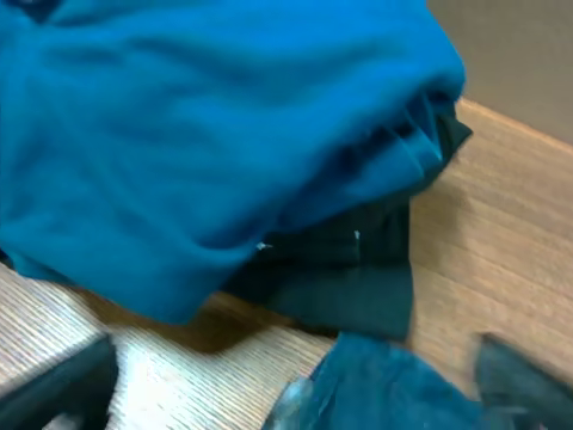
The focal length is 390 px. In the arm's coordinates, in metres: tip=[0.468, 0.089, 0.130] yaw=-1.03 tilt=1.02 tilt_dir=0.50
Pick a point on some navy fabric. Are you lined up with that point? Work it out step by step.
Navy fabric: pixel (154, 129)
Spot straight below the gripper: (280, 411)
Error right in the image: about -0.062 m
Error up in the image: about 0.101 m
Image right, in the arm's axes = (cos(yaw), sin(yaw)) = (cos(-1.03), sin(-1.03)) = (0.515, -0.857)
Image up, in the arm's axes = (-sin(yaw), cos(yaw)) = (0.857, 0.515)
Move = error right * image right + error up * image up = -0.062 * (0.515, -0.857) + 0.101 * (0.857, 0.515) = (0.055, 0.105) m
Goal = tip + move = (0.468, 0.089) + (0.055, 0.105) = (0.523, 0.194) m
Distance to move = sqrt(0.055^2 + 0.105^2) = 0.119 m
Lined up (within 0.02 m)? 0.119 >= 0.02, so no
